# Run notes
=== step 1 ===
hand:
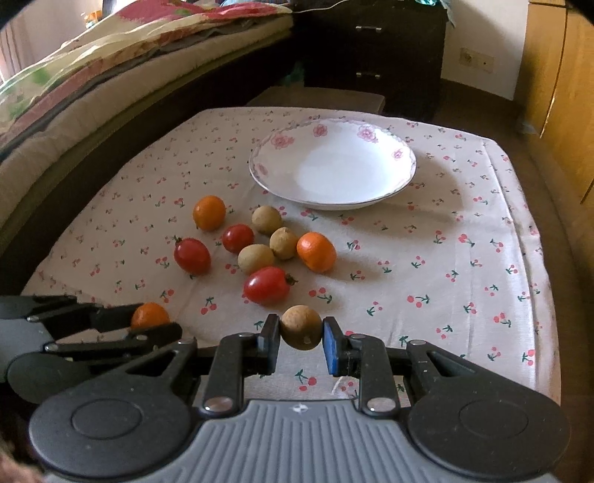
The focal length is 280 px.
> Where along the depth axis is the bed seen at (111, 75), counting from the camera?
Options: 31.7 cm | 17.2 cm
31.7 cm
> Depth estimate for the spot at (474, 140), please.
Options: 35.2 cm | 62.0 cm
35.2 cm
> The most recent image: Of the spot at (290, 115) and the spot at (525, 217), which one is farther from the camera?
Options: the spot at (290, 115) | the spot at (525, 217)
the spot at (290, 115)
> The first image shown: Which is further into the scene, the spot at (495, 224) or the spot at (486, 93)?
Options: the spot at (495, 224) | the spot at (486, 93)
the spot at (486, 93)
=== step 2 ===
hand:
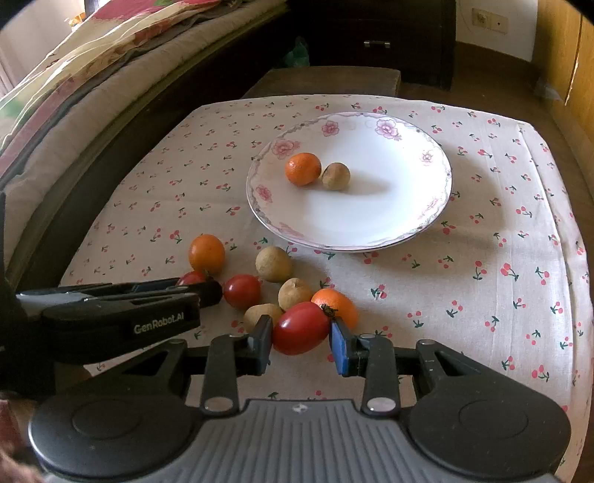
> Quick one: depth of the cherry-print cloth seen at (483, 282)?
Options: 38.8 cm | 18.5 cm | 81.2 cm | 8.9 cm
18.5 cm
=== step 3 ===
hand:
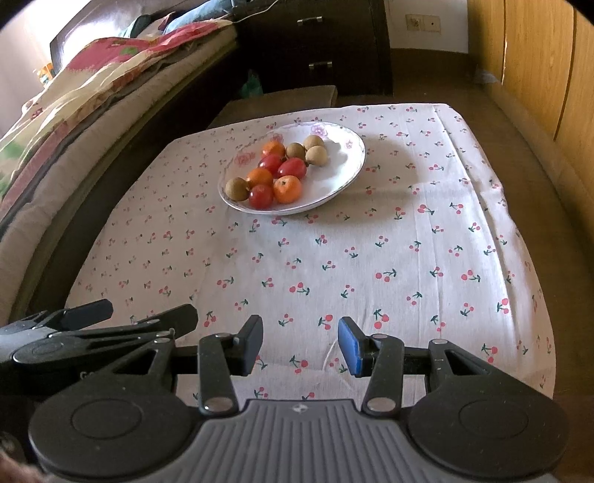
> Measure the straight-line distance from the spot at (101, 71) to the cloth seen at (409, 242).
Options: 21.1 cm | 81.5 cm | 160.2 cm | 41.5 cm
81.5 cm
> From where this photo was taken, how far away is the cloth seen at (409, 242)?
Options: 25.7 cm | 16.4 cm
25.7 cm
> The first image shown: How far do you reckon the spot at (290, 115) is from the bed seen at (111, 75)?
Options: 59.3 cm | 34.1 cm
34.1 cm
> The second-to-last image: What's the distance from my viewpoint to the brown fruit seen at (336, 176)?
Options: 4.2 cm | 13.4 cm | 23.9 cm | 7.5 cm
23.9 cm
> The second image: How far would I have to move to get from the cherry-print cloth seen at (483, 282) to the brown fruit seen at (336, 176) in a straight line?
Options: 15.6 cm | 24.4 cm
15.6 cm
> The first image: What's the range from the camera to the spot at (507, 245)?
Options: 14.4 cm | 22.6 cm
22.6 cm
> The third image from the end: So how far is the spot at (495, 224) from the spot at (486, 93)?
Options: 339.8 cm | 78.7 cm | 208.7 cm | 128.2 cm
128.2 cm
